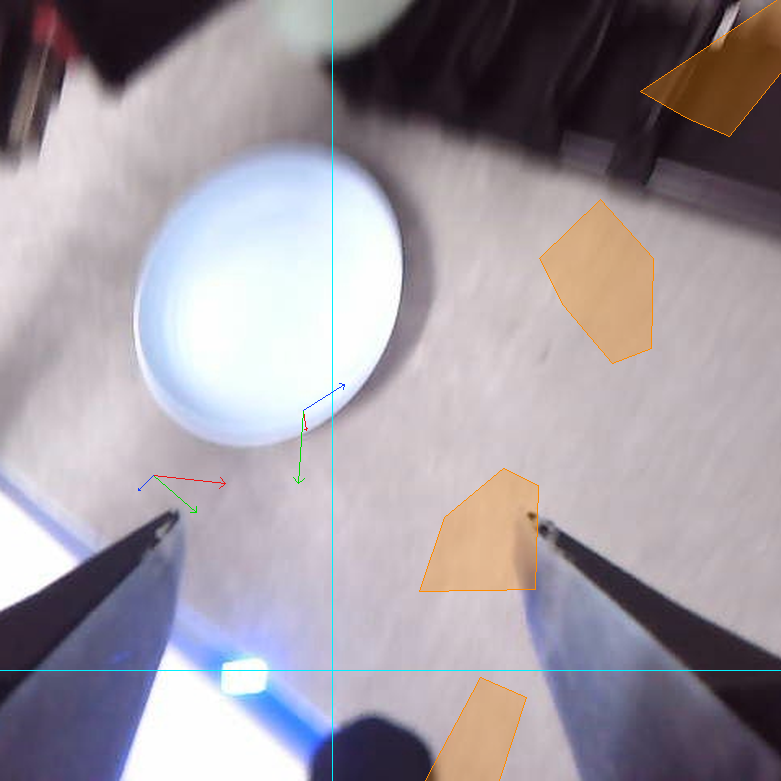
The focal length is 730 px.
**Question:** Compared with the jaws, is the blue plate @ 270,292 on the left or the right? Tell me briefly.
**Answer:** Left, no doubt.

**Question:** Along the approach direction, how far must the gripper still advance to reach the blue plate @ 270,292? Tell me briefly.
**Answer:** The blue plate @ 270,292: 0.378 m.

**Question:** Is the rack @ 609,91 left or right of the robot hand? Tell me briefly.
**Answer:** Right, no doubt.

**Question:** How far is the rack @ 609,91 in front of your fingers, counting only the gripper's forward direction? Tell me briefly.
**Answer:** 0.351 m.

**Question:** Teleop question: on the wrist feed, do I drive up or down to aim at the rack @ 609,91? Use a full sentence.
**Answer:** It has to go up to point at the rack @ 609,91.

